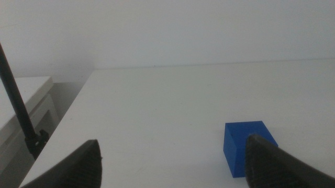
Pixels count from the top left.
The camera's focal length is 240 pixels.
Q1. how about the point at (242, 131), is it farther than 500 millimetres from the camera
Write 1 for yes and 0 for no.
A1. 0

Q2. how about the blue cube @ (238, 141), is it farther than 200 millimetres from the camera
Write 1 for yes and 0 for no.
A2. 1

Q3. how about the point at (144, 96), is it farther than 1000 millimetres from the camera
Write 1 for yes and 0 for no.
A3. 0

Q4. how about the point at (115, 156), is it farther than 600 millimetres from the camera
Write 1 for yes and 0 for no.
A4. 0

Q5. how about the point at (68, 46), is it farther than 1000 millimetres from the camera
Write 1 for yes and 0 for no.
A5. 0

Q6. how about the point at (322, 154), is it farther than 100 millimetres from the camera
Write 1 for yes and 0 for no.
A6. 1

